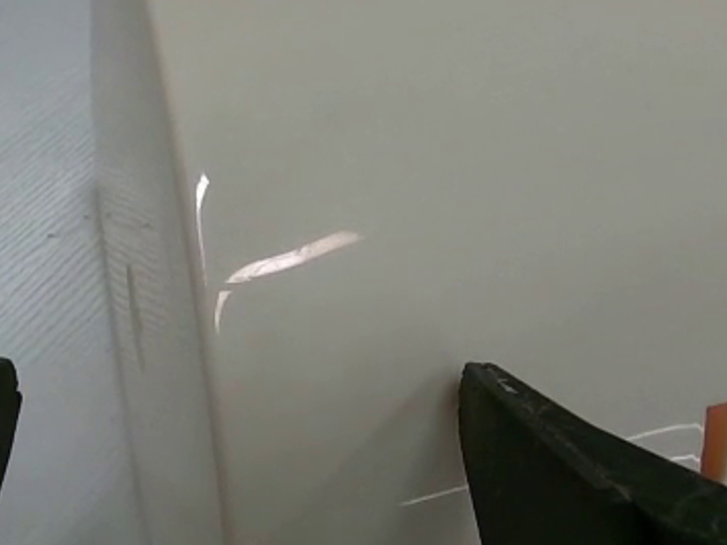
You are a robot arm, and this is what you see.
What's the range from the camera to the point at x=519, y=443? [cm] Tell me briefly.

In this image, the depth of the point at x=519, y=443 is roughly 11.7cm.

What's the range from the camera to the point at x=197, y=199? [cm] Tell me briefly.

In this image, the depth of the point at x=197, y=199 is roughly 13.7cm.

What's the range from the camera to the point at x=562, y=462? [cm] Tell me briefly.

In this image, the depth of the point at x=562, y=462 is roughly 10.0cm.

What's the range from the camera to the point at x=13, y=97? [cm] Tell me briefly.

In this image, the depth of the point at x=13, y=97 is roughly 37.2cm.

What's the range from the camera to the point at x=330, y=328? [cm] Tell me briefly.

In this image, the depth of the point at x=330, y=328 is roughly 14.2cm.

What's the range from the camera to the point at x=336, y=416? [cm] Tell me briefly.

In this image, the depth of the point at x=336, y=416 is roughly 14.4cm.

